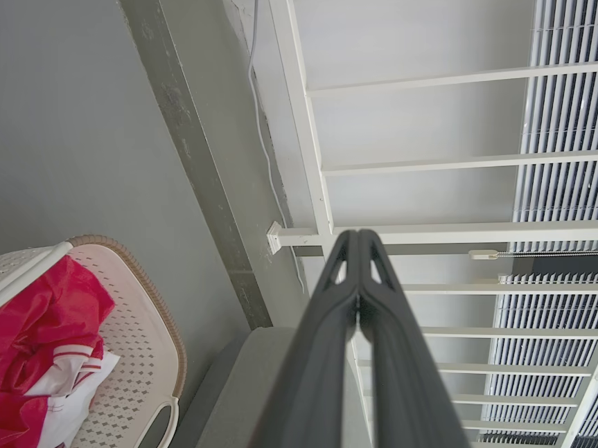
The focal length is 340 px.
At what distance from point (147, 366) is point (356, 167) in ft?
1.927

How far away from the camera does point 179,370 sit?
522 millimetres

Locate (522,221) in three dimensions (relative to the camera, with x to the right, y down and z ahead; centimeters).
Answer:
(59.1, -0.8, 82.7)

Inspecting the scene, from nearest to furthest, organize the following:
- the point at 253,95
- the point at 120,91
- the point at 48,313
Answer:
1. the point at 48,313
2. the point at 120,91
3. the point at 253,95

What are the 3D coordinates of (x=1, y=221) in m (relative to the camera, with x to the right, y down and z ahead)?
(-0.357, -0.003, 0.440)

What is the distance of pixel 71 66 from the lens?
1.719 ft

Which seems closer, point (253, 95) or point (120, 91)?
point (120, 91)

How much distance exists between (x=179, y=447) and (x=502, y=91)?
3.575 ft

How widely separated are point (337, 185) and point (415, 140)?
11.29 inches

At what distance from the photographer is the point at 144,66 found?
65.0cm

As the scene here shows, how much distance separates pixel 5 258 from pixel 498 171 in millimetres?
1094

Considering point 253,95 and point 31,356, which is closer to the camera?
point 31,356

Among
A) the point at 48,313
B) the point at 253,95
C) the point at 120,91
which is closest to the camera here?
the point at 48,313

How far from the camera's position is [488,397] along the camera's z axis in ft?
3.711

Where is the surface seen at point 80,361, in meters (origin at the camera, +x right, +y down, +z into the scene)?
(-0.258, 0.163, 0.428)

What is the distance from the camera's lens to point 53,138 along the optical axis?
0.501 meters

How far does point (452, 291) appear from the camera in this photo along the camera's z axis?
0.931 meters

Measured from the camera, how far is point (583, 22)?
577mm

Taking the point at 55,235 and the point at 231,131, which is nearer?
the point at 55,235

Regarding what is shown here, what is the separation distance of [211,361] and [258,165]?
1.634ft

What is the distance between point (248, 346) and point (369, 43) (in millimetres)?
805

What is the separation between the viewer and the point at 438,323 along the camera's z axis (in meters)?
1.200

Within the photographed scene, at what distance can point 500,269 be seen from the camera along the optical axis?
0.987m
